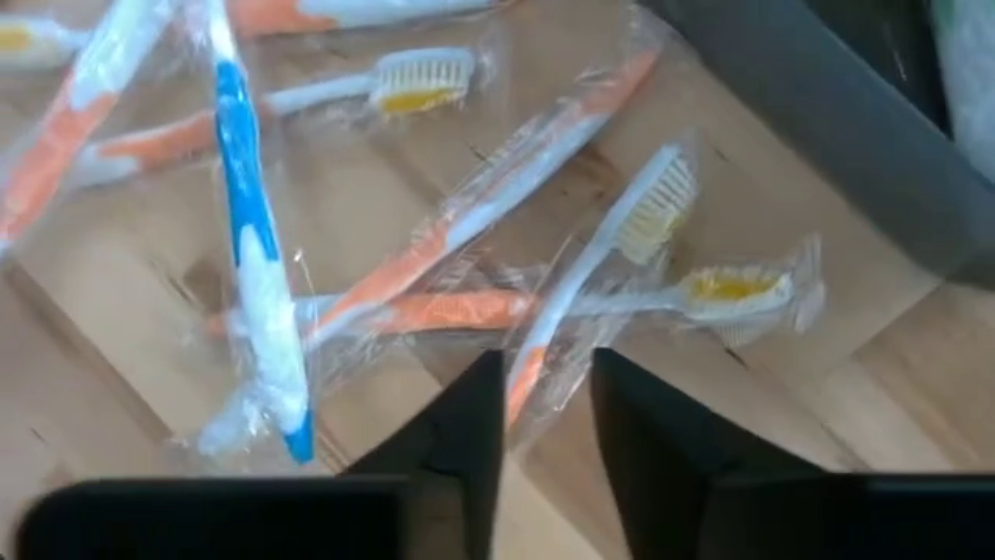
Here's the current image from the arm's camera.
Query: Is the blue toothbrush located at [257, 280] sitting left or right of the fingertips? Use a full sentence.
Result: Measured against the claw, the blue toothbrush located at [257, 280] lies left.
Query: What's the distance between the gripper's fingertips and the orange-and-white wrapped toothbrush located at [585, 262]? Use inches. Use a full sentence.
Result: Right now, the orange-and-white wrapped toothbrush located at [585, 262] is 1.8 inches from the gripper tips.
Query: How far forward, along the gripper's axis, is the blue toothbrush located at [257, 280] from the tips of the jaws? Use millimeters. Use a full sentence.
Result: In the gripper's forward direction, the gap from the tips to the blue toothbrush located at [257, 280] measures 40 millimeters.
